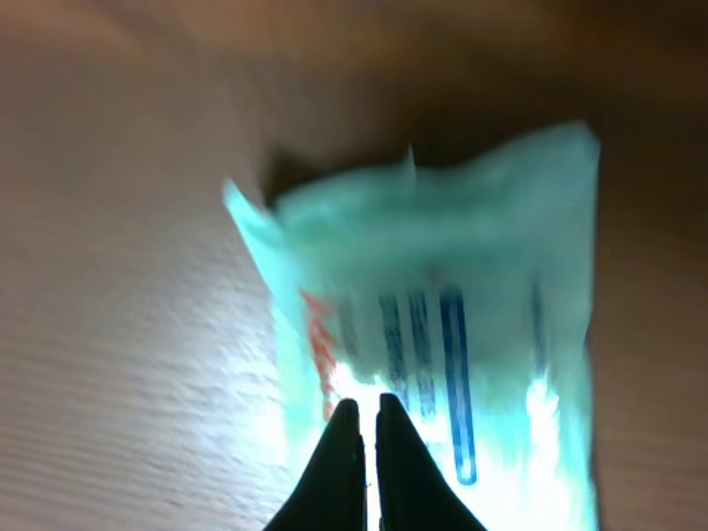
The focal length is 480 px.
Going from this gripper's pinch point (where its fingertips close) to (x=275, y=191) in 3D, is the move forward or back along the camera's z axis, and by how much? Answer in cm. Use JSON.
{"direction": "forward", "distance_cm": 2.5}

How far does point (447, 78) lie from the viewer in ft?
0.364

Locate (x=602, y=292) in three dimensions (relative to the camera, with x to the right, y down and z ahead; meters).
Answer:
(0.063, 0.007, 0.120)

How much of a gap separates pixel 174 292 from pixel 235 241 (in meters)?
0.023

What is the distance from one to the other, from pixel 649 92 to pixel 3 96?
0.156 m

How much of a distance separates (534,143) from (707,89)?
4.0cm

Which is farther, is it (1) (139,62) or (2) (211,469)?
(2) (211,469)

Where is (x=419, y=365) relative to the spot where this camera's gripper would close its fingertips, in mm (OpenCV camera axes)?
(14, -13, 7)

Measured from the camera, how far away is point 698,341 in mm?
121

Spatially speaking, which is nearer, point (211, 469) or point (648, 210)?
point (648, 210)

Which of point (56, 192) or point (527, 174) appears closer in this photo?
point (527, 174)

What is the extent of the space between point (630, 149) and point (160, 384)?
0.448 feet

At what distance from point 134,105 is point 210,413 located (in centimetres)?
8.5

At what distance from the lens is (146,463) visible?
0.464 ft

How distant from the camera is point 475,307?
10.0cm

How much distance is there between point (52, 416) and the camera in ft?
0.459

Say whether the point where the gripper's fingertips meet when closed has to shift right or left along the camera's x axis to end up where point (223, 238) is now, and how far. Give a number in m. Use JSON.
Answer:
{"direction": "left", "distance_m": 0.034}

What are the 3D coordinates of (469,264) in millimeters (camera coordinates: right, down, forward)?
(24, 0, 99)

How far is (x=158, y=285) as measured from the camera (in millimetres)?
128

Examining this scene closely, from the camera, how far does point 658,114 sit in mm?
110

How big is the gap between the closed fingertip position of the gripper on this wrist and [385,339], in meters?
0.021

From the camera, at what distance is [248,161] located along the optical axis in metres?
0.119

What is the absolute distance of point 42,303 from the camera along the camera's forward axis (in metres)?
0.132

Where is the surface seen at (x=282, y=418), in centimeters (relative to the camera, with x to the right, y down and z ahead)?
(-2.0, 4.3, 13.5)

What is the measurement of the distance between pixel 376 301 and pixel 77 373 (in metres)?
0.093
